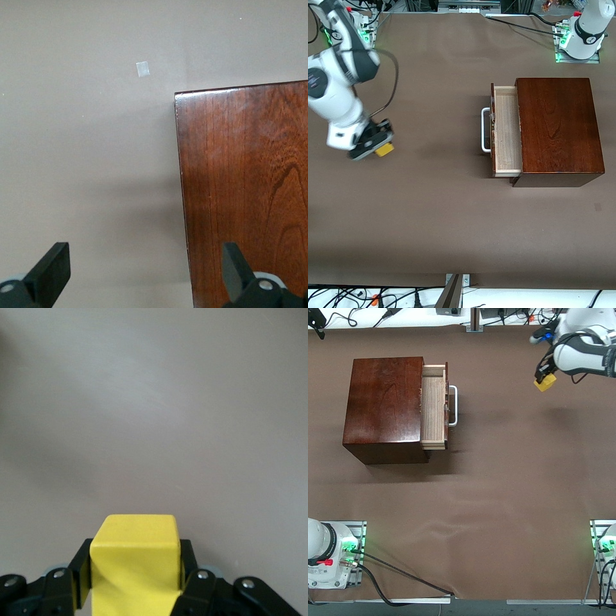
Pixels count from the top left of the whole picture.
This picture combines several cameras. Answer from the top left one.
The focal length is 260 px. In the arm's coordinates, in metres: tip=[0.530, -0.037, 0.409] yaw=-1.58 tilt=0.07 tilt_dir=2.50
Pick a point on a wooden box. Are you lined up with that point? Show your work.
Wooden box: at (274, 193)
Going straight down, the gripper lands at: (165, 150)
Gap right in the image ≈ 0.161 m
Gap up in the image ≈ -0.033 m
Image right, in the arm's axes = (cos(yaw), sin(yaw)) = (cos(-1.58), sin(-1.58)) = (-0.009, -1.000)
Image up, in the arm's axes = (-sin(yaw), cos(yaw)) = (1.000, -0.009)
Move = gap right × image right + gap up × image up = 0.161 × (-0.009, -1.000) + (-0.033) × (1.000, -0.009) = (-0.034, -0.161) m
Goal = tip + move = (0.530, -0.037) + (-0.034, -0.161) = (0.496, -0.198) m
Length of the move = √((-0.034)² + (-0.161)²) = 0.165 m
Lined up (within 0.02 m)? 0.165 ≥ 0.02, so no
